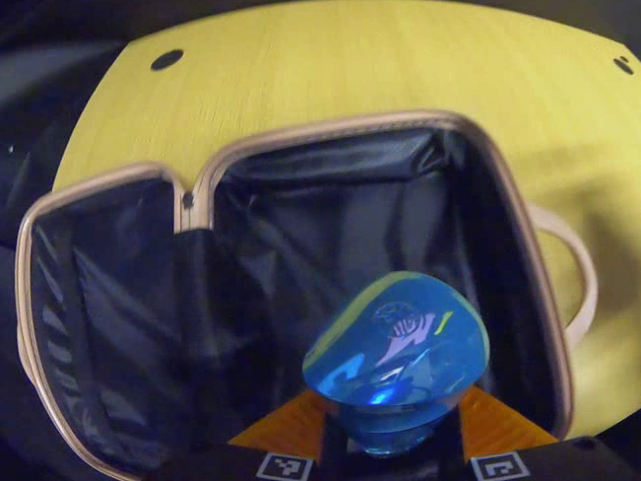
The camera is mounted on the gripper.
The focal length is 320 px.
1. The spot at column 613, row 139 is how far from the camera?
Approximately 282 mm
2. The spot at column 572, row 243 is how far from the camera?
Approximately 249 mm
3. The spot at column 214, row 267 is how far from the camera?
Approximately 225 mm
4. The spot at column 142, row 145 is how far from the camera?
Approximately 330 mm
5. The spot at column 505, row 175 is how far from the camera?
Approximately 192 mm
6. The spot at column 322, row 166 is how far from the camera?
Approximately 248 mm
